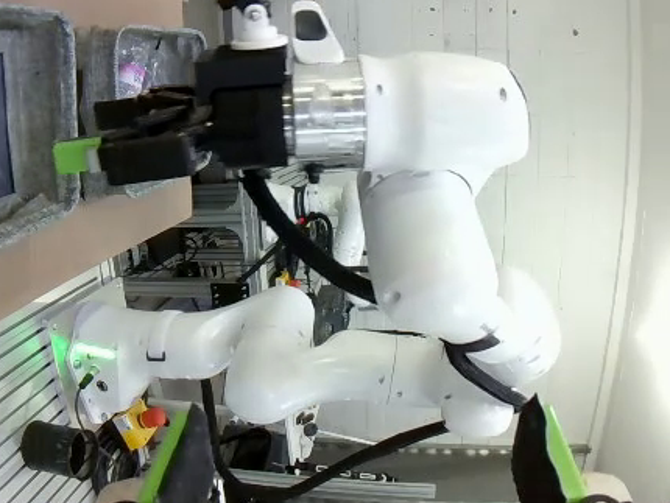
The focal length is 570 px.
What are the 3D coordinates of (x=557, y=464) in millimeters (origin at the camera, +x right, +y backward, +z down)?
(48, -109, 46)

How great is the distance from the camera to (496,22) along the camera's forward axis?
321.1 cm

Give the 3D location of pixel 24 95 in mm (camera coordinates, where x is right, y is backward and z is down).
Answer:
(-345, -550, -176)

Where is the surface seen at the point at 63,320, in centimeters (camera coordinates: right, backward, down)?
(-45.0, -86.0, 11.1)

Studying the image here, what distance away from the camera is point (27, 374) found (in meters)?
0.773

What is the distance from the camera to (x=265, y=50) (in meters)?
0.371

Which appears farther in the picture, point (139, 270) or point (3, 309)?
point (139, 270)

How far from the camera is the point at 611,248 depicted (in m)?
3.368

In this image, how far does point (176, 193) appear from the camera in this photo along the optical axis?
986mm

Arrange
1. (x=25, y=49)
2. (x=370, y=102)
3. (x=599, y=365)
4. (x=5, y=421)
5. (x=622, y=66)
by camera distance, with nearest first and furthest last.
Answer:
(x=370, y=102) → (x=25, y=49) → (x=5, y=421) → (x=622, y=66) → (x=599, y=365)

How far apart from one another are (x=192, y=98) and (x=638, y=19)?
11.476ft

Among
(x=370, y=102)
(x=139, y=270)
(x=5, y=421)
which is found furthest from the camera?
(x=139, y=270)

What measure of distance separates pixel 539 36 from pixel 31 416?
3.357 m

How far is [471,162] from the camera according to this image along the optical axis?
40.3 cm

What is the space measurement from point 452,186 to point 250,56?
176 mm

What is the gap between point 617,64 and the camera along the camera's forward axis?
308.8 centimetres

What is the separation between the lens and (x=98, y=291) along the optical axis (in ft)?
3.153

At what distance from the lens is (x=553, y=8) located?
10.178 feet

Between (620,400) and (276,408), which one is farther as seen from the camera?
(620,400)

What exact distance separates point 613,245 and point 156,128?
11.637 ft

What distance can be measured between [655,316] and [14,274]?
319.7 centimetres

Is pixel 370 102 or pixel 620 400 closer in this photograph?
pixel 370 102

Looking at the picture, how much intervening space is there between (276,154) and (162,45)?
0.594 metres
